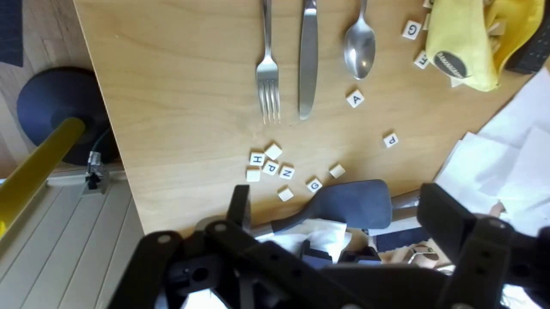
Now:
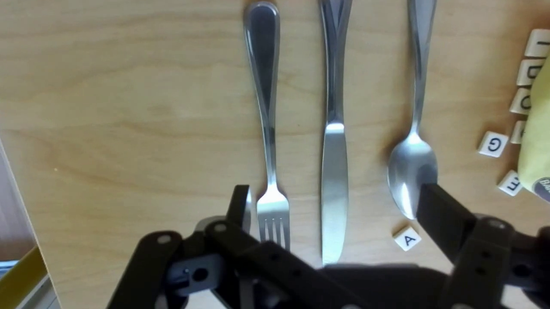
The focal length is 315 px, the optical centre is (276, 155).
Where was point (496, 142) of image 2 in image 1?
[413, 28]
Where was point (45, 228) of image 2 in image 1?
[108, 83]
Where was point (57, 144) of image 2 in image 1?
[119, 16]
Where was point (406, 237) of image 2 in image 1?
[354, 97]
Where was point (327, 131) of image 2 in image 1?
[305, 15]
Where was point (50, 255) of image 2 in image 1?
[111, 105]
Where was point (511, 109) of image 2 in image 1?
[423, 4]
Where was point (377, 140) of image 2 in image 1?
[338, 23]
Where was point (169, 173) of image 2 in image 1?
[197, 43]
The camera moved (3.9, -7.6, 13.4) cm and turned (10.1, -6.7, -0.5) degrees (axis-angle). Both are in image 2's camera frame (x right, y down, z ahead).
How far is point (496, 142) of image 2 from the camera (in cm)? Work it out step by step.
Match in image 1: (413, 28)
Lens distortion: small
Without the rotation = (413, 28) rotated by (-10.1, 6.7, 0.5) degrees = (451, 85)
Disparity in y = 85 - 142 = -57 px
Pixels from centre = 85 - 155 = -70 px
Depth = (focal length * move down - pixels from centre * move ahead) / disparity = (315 * (-7.6) - (-70) * 13.4) / (-57) = (-2394 - (-938)) / (-57) = -1456 / (-57) = 25.5 cm
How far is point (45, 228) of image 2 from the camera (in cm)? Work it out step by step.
Match in image 1: (108, 83)
Lens distortion: small
Without the rotation = (108, 83) rotated by (-10.1, 6.7, 0.5) degrees = (156, 141)
Disparity in x = 156 - 45 = 111 px
Pixels from centre = 156 - 276 = -120 px
Depth = (focal length * move right - pixels from centre * move ahead) / disparity = (315 * 3.9 - (-120) * 13.4) / 111 = (1228.5 - (-1608)) / 111 = 2836.5 / 111 = 25.6 cm
